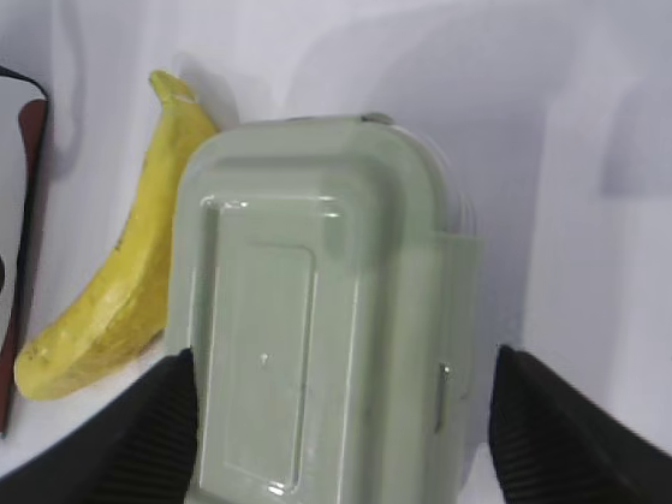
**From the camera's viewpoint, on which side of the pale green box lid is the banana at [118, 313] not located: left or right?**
right

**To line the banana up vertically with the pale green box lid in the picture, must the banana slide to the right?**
yes

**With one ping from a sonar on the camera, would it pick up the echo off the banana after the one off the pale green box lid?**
yes

